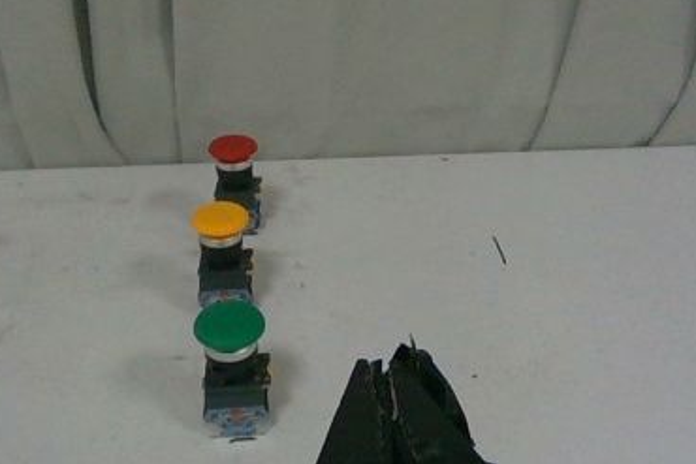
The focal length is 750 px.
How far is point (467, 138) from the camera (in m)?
0.710
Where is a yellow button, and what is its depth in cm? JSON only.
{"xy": [219, 220], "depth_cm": 48.7}
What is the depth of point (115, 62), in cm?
64.1
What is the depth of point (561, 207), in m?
0.638
